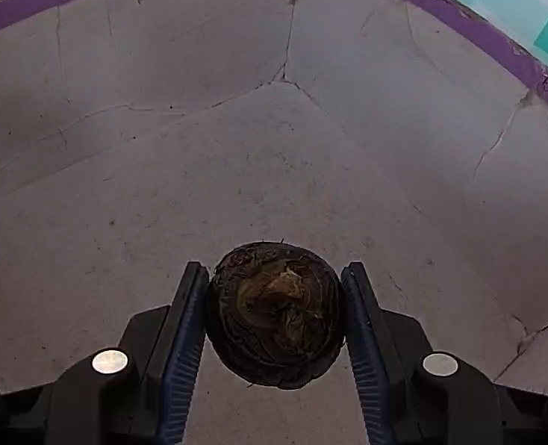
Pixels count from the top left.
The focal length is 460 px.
1. Estimate how far point [334, 16] lies from point [122, 294] in the physical scene. (Unit: mm) Digits only.
198
2. Find out if point [434, 390] is farther than 50 millimetres from the camera
Write 1 for yes and 0 for no.
1
3. How far is point [334, 16] from me, looking through this camera, in mm? Digits only.
252
4. So how far away from us is point [100, 83] in this picture, in mm? Digits only.
243
